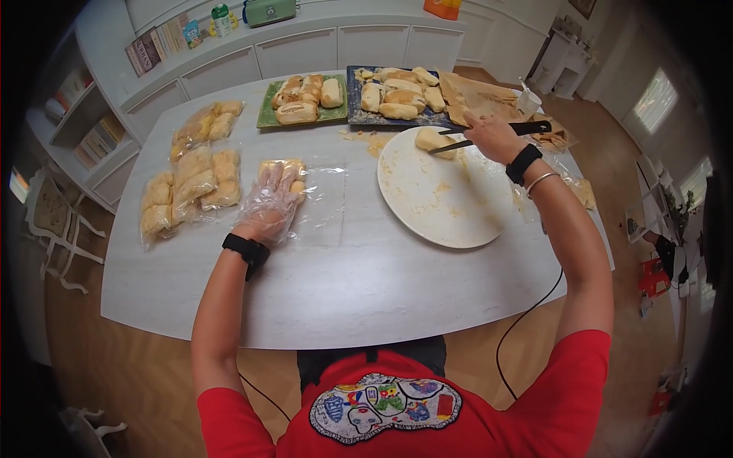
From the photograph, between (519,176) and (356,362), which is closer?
(519,176)

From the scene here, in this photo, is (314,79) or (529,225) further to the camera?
(314,79)

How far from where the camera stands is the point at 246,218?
32.7 centimetres

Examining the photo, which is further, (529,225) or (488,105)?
(488,105)

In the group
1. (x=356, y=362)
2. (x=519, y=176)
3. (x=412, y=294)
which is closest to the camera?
(x=519, y=176)

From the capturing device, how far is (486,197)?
18.47 inches

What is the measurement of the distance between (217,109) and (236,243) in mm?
478

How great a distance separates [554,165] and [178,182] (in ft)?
3.064

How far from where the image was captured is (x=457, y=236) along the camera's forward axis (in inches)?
16.23

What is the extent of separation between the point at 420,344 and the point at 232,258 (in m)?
0.501

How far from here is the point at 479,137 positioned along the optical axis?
1.089ft

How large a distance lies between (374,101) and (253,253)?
45.3 cm

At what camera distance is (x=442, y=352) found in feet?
1.847

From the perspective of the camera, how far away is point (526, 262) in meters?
0.422

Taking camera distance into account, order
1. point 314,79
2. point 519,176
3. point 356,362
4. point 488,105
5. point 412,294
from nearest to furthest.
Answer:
point 519,176, point 412,294, point 356,362, point 314,79, point 488,105

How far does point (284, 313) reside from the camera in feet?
1.193

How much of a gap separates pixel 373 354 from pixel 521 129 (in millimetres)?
505

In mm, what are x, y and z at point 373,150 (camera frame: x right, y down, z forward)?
(14, -181, 508)

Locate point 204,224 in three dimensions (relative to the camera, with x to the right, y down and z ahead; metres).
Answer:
(-0.348, -0.014, 0.411)

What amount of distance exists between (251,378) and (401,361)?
809 mm

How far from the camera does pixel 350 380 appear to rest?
1.130 ft

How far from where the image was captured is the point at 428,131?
48.6 cm

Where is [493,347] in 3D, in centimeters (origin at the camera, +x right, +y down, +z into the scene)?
(64.4, 59.2, 95.2)
